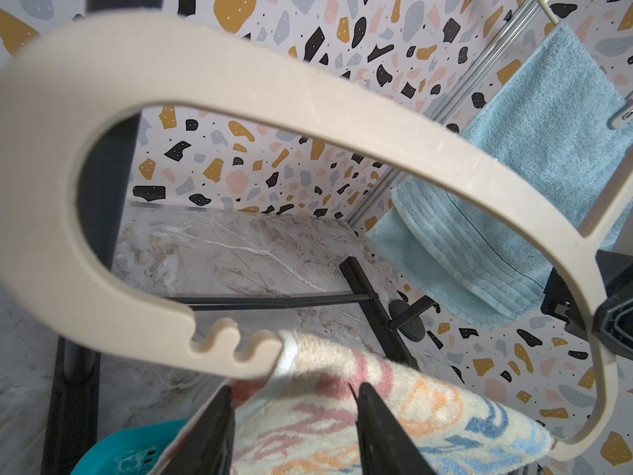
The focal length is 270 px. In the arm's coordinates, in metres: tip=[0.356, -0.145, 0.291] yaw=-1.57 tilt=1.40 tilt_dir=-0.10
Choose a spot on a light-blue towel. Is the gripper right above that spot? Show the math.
Light-blue towel: at (540, 127)
Spot straight below the gripper: (290, 401)
Error right in the image ≈ 0.270 m
Error up in the image ≈ 0.312 m
Image right, in the arm's axes = (cos(yaw), sin(yaw)) = (cos(-1.57), sin(-1.57)) = (0.001, -1.000)
Image up, in the arm's axes = (-sin(yaw), cos(yaw)) = (1.000, 0.001)
Move = error right · image right + error up · image up = 0.270 · (0.001, -1.000) + 0.312 · (1.000, 0.001) = (0.312, -0.270) m
New position = tip + move = (0.356, -0.145) + (0.312, -0.270) = (0.668, -0.415) m
Distance to move = √(0.312² + (-0.270)²) = 0.413 m
Lined up (within 0.02 m)? 0.413 ≥ 0.02, so no
